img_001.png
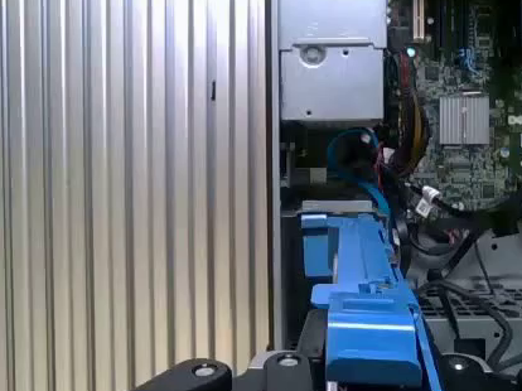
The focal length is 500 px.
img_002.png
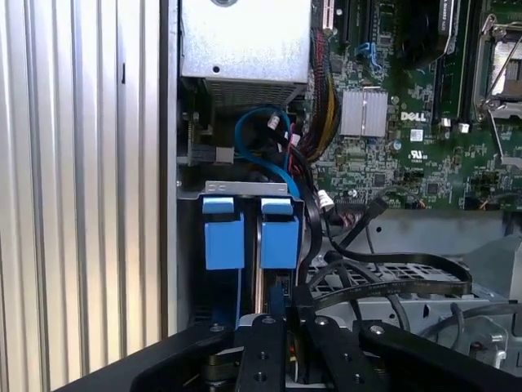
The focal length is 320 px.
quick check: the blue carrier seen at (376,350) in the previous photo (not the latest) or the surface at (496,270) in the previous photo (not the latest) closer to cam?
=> Going with the blue carrier seen at (376,350) in the previous photo (not the latest).
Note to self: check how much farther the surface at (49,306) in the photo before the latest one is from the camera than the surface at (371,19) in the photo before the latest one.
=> Around 22.3 centimeters, I think.
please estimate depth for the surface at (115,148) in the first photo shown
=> About 49.1 centimeters.
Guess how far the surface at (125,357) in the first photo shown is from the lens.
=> I'd estimate 50.3 centimeters.
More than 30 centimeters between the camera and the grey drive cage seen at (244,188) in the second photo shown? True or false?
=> False.
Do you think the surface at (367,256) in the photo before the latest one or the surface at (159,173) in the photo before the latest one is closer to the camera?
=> The surface at (367,256) in the photo before the latest one is closer to the camera.
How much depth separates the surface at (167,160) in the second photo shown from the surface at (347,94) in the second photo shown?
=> Close to 14.3 centimeters.
